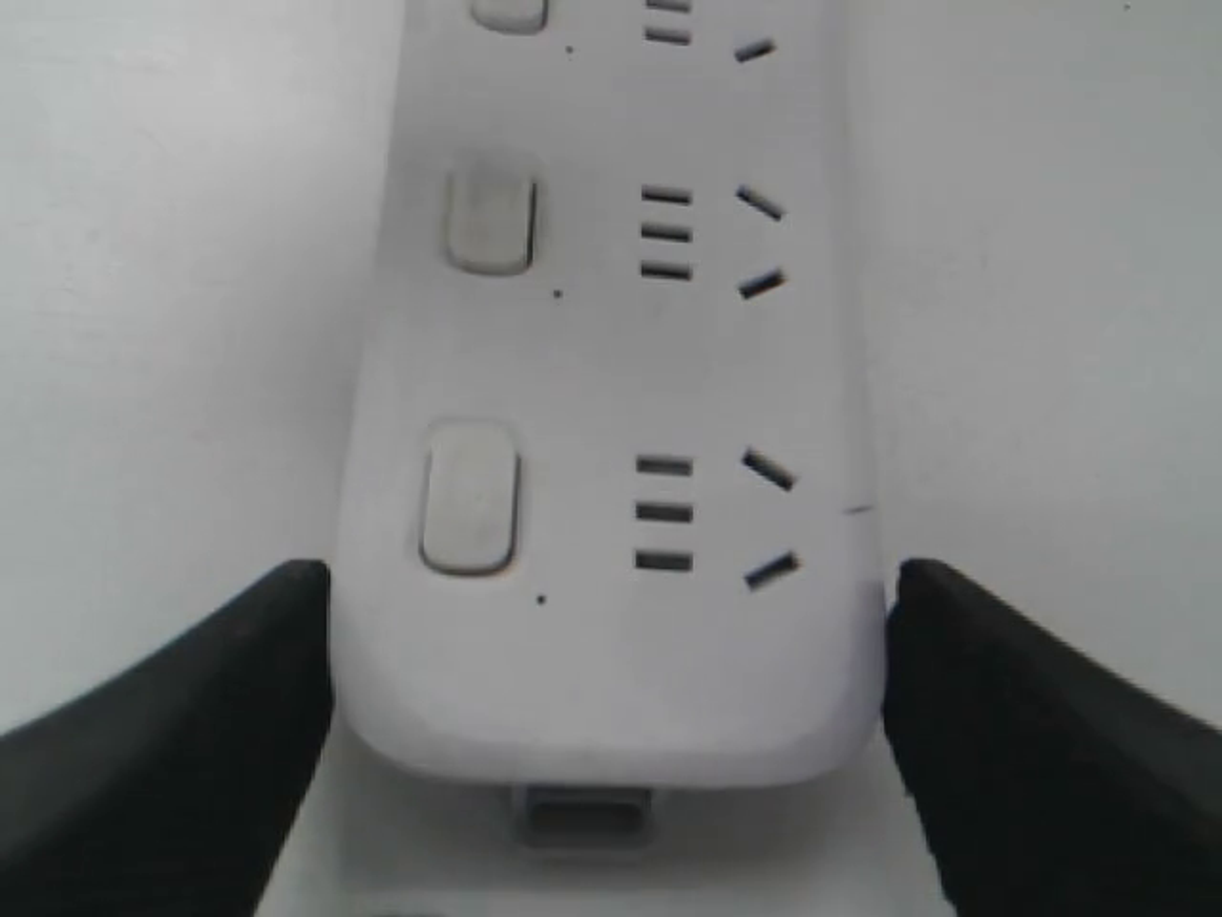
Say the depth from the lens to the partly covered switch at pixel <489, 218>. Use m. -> 0.128 metres
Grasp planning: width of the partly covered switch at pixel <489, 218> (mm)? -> 12 millimetres
